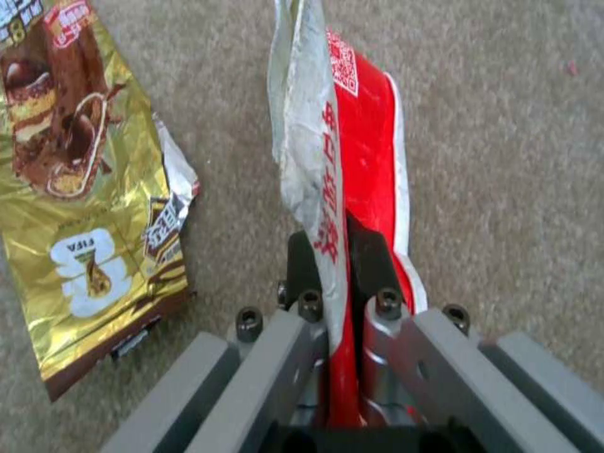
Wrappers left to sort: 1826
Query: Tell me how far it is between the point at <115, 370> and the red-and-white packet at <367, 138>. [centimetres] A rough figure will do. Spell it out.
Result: Fourteen centimetres
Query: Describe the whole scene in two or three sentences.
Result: A gripper with grey metal arms and black fingertips holds a crumpled red and white packet upright. To its left, a gold and brown snack wrapper with pictures of chocolate-coated cakes lies flat. Both are over a plain greyish-brown carpet-like surface.
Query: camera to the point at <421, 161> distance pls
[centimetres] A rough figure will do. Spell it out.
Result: Seventeen centimetres
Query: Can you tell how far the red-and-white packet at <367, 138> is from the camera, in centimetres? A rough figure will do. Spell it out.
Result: Fifteen centimetres
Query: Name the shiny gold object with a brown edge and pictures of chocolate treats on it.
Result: A snack wrapper
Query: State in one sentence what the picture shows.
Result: A robotic gripper is grasping a red and white packet above a greyish-brown surface, with a gold snack wrapper lying nearby.
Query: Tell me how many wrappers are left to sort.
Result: 1826 wrappers
